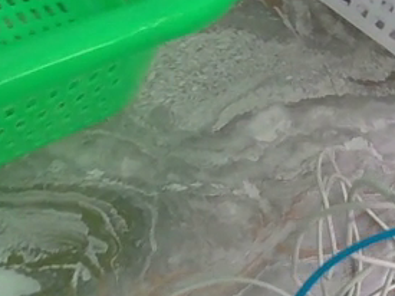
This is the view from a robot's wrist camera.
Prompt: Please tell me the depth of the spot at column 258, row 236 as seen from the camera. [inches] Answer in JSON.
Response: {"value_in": 9.0}

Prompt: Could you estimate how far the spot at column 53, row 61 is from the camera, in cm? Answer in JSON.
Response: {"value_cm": 13.9}

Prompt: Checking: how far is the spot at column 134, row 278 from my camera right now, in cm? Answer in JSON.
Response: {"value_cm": 21.2}

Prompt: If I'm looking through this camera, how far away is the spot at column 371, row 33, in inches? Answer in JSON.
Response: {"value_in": 11.3}

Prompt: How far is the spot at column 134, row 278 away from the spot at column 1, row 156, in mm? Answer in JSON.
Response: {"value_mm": 66}

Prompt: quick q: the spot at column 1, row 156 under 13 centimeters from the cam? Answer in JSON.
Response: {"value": false}

